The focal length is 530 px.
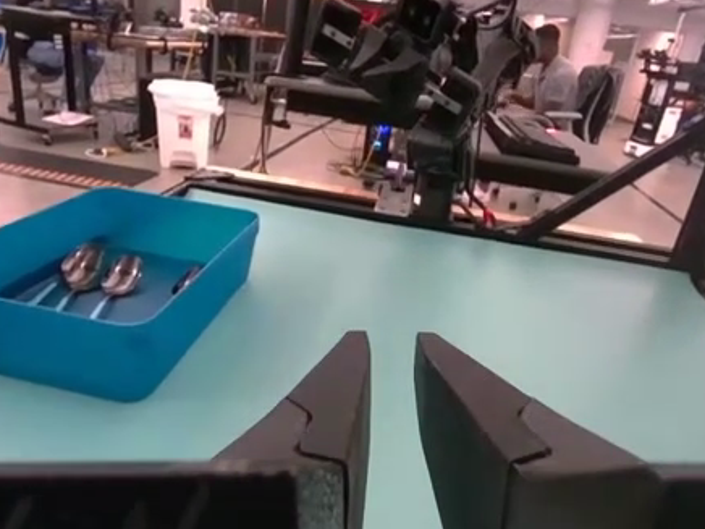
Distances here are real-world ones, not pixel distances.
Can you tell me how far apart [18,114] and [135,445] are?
4.774 metres

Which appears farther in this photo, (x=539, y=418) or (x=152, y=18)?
(x=152, y=18)

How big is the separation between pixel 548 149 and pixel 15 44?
4383 millimetres

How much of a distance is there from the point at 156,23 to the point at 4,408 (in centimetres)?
540.9

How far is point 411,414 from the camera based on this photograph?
38.4 cm

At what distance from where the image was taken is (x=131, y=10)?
4.770 m

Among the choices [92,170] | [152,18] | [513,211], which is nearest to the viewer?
[513,211]

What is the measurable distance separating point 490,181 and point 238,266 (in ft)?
2.405

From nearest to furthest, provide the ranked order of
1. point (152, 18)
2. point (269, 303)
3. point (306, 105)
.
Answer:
point (269, 303)
point (306, 105)
point (152, 18)

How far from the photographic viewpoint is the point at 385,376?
424 millimetres

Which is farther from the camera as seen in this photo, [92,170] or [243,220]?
[92,170]

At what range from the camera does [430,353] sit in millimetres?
93

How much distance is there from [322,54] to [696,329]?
504mm

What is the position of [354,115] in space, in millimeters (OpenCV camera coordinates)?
(5, -318, 1120)

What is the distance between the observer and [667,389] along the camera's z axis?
45.8 centimetres

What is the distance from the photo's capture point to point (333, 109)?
112.1 centimetres

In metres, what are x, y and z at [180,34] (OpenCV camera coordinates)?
(-1.587, -2.117, 4.775)

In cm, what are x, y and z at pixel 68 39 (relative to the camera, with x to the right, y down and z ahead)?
(-223.9, -177.4, 406.2)

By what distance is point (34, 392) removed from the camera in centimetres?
35.3

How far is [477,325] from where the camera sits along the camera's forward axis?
1.710 ft

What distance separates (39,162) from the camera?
361.5 centimetres

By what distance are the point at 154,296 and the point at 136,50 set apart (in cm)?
491.8
